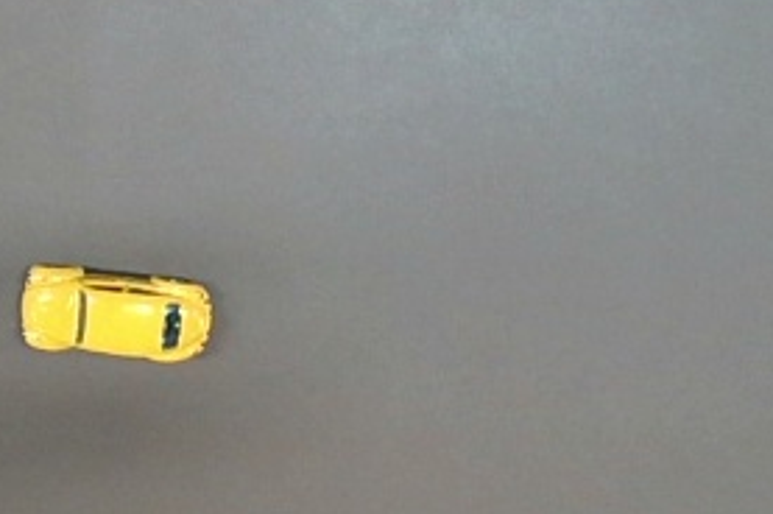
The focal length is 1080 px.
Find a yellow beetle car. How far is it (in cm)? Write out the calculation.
Location: (152, 317)
Endpoints: (21, 304), (209, 323)
Apparent span = sqrt((209 - 21)**2 + (323 - 304)**2) = 189 px
Actual span ~ 10.3 cm
Depth = focal length * actual span / apparent span = 1080 * 10.3 / 189 = 58.9 cm
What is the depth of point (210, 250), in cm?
62.1
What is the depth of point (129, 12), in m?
0.601
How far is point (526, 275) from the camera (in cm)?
61.7
